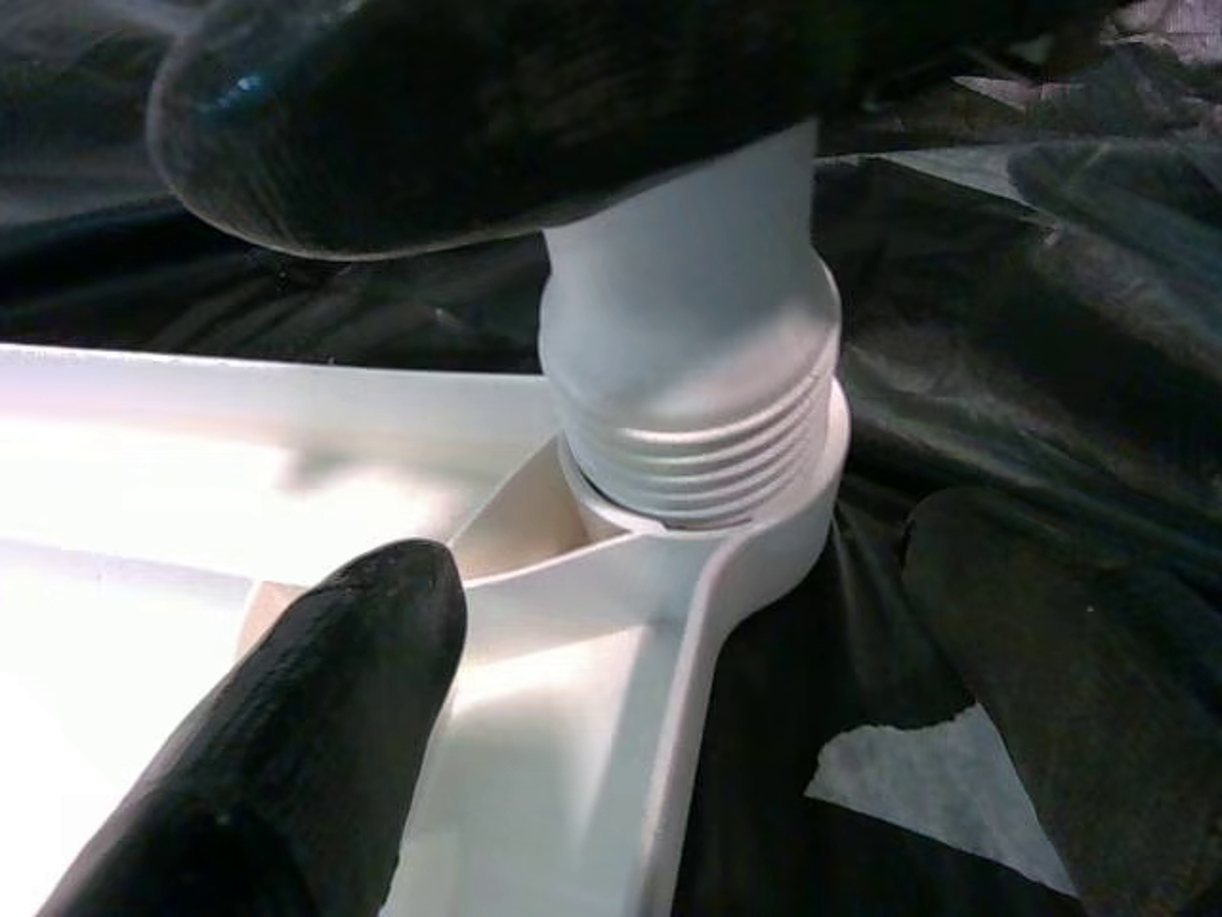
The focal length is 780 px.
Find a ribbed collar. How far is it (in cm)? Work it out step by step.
Location: (692, 409)
Endpoints: (542, 358), (840, 314)
Apparent size = sqrt((840 - 542)^2 + (358 - 314)^2) = 301 px
True size ≈ 4.4 cm
Depth = focal length * true size / apparent size = 780 * 4.4 / 301 = 11.4 cm
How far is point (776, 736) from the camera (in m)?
0.14
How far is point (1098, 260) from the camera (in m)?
0.19
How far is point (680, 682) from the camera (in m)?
0.12
